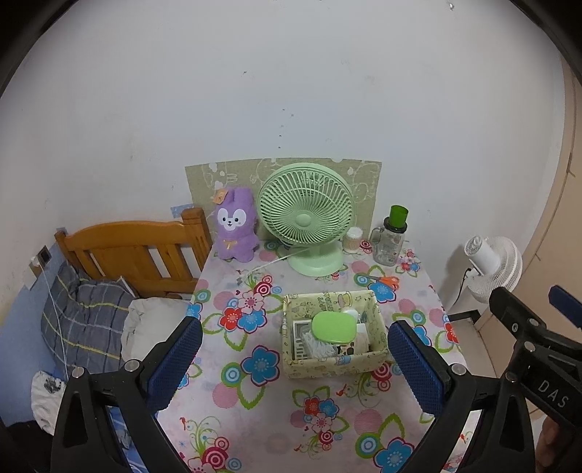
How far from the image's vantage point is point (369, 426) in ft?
1.044

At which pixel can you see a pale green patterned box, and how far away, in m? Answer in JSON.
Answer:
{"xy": [333, 364], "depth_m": 0.350}

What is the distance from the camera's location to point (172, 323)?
1.846ft

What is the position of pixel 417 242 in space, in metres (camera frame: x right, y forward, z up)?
(0.490, 0.790, 0.047)

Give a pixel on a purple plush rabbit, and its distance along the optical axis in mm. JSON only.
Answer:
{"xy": [235, 229], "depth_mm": 628}

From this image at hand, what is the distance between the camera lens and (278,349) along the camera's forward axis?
1.529 feet

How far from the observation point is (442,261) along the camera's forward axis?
0.855 metres

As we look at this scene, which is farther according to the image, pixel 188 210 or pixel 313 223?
pixel 188 210

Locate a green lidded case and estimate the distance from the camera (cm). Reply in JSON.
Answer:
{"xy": [334, 326], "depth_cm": 43.3}

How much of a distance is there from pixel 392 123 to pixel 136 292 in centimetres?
124.7

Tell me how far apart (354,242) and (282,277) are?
25.1cm

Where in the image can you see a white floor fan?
(491, 266)

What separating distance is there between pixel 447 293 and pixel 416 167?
0.789 metres

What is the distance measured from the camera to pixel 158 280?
2.846 ft

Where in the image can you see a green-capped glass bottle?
(391, 237)

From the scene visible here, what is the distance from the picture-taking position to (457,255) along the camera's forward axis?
32.84 inches

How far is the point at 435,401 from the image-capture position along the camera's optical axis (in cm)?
5.7

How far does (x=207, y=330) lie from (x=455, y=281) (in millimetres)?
1159

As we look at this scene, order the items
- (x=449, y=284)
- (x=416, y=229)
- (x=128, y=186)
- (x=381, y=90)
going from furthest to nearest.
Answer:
1. (x=449, y=284)
2. (x=416, y=229)
3. (x=128, y=186)
4. (x=381, y=90)

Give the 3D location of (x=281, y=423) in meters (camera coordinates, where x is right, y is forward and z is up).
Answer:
(-0.023, 0.336, -0.320)

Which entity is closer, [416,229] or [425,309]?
[425,309]

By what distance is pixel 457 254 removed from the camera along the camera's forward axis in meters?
0.828

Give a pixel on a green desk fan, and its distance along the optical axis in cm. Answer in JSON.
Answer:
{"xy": [307, 218], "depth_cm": 46.6}
